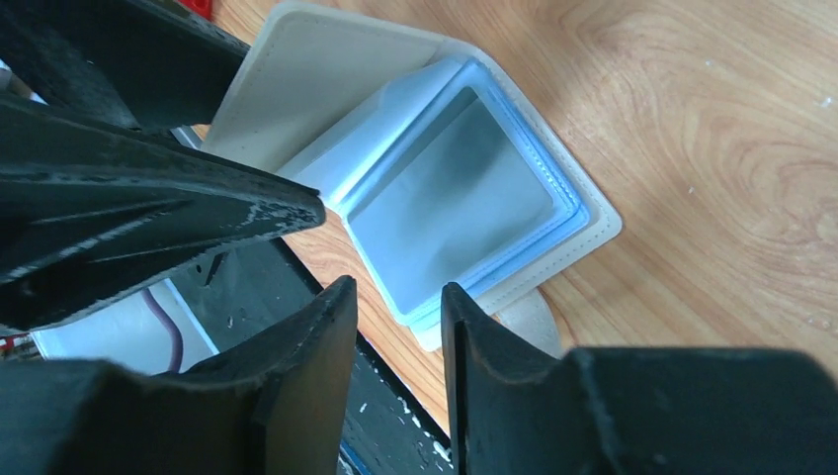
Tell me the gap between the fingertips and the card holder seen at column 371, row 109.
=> It's 2.5 in.
